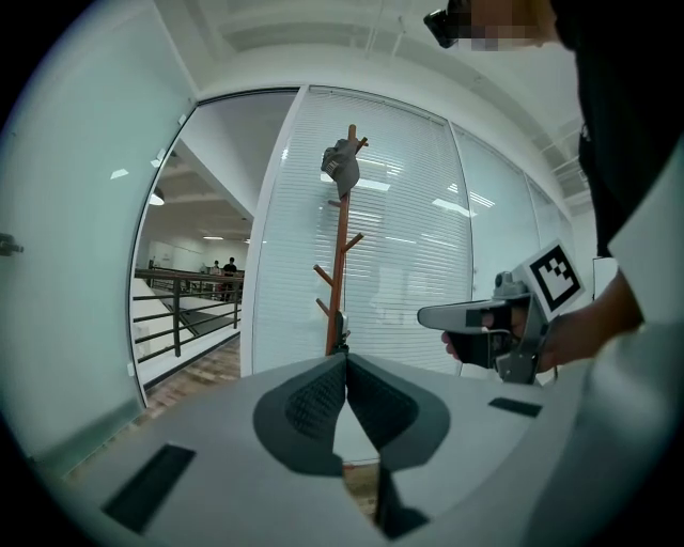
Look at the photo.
In this photo, of the point at (397, 278) and the point at (223, 154), the one closer to the camera is the point at (397, 278).
In this photo, of the point at (237, 350) and the point at (296, 282), the one closer to the camera is the point at (296, 282).
The estimated depth of the point at (419, 361) from the camera is 26 inches.
